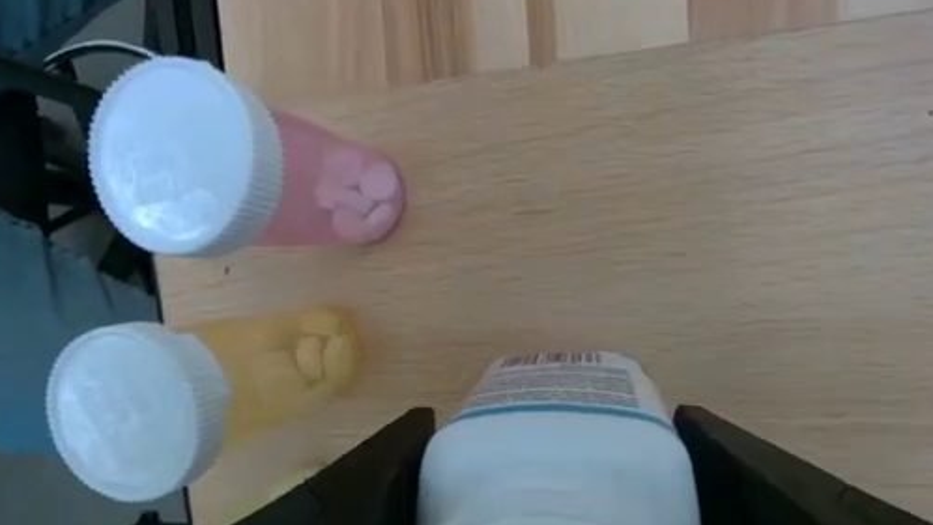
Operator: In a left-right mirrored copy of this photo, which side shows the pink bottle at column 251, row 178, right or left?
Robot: right
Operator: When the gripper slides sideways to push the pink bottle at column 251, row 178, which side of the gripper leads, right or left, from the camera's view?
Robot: left
